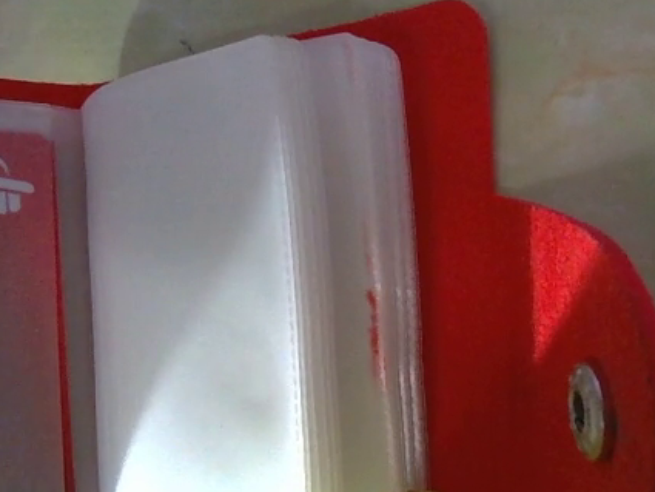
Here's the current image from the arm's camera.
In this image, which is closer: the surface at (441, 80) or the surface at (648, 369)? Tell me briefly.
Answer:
Going with the surface at (648, 369).
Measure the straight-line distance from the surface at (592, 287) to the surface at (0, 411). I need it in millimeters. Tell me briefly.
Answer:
~98 mm
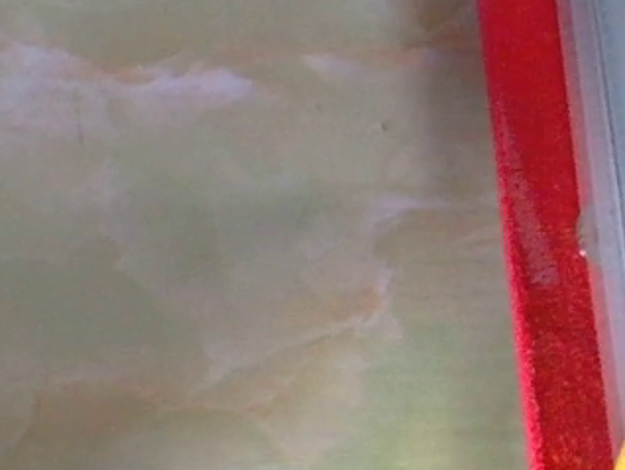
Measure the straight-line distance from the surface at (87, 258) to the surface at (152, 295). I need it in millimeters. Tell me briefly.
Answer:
~10 mm
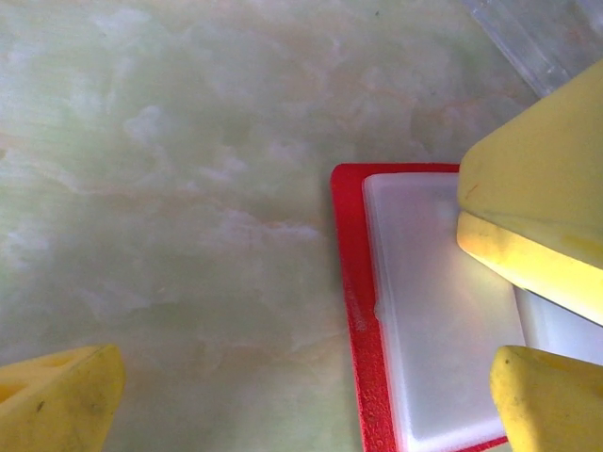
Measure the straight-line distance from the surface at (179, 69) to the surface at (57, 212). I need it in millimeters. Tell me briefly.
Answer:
~65 mm
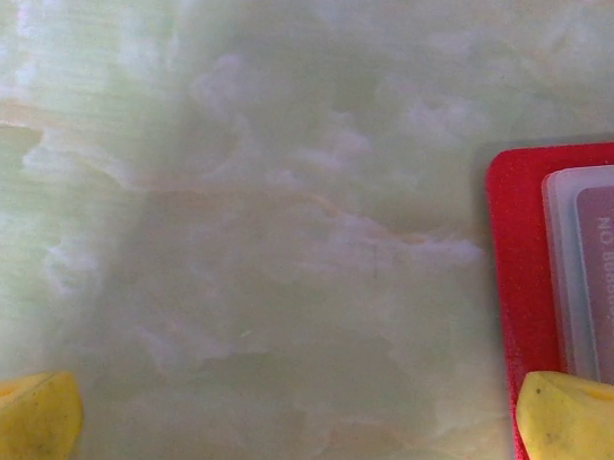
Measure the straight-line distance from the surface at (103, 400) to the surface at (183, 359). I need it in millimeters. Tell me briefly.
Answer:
~19 mm
